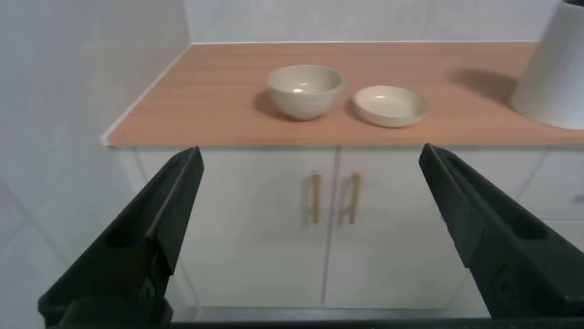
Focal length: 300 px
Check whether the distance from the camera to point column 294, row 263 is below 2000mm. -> yes
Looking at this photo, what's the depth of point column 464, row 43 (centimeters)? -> 94.5cm, roughly.
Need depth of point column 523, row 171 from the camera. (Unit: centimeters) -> Point column 523, row 171 sits about 57.9cm away.
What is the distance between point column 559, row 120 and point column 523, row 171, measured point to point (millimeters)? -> I get 109mm.
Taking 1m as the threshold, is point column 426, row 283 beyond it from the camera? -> no
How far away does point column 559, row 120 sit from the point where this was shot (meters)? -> Roughly 0.534m from the viewpoint.
